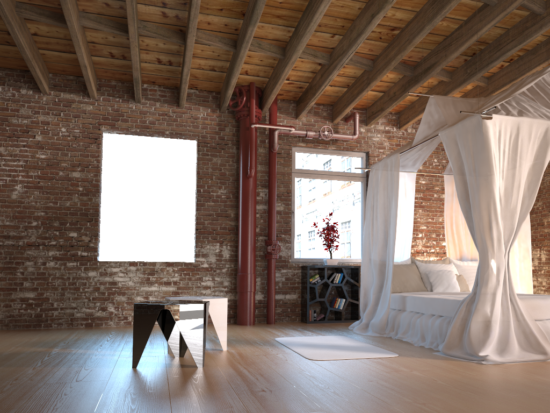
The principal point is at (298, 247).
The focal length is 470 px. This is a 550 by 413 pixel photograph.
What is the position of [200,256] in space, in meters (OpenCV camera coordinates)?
(-1.40, 0.12, 6.77)

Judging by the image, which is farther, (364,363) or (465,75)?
(465,75)

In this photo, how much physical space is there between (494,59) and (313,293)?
12.6ft

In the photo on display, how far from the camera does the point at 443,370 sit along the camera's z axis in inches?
139

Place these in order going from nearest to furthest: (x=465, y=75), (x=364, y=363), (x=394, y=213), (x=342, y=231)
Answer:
(x=364, y=363) < (x=394, y=213) < (x=465, y=75) < (x=342, y=231)

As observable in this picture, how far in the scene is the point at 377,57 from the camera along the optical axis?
5960mm

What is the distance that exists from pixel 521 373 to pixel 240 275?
4050 mm

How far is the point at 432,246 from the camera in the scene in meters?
7.87

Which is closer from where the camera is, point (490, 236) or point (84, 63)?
point (490, 236)

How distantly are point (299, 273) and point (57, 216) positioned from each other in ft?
11.2

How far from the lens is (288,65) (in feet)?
18.4

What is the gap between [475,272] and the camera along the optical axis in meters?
6.25

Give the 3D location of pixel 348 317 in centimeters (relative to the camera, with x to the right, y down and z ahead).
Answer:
(78, 108, 736)

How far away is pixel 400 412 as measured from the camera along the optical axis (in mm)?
2455

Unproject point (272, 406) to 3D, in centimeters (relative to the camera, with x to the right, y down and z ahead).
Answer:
(-14, 86, 256)

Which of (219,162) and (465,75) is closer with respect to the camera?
(465,75)

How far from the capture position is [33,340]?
503cm

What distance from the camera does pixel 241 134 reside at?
6.78 metres

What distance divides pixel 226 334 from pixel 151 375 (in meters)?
1.18

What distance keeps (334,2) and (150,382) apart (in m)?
4.05

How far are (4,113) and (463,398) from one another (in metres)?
6.41

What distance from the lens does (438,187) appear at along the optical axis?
7955 millimetres

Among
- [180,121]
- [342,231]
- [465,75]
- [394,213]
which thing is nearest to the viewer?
[394,213]
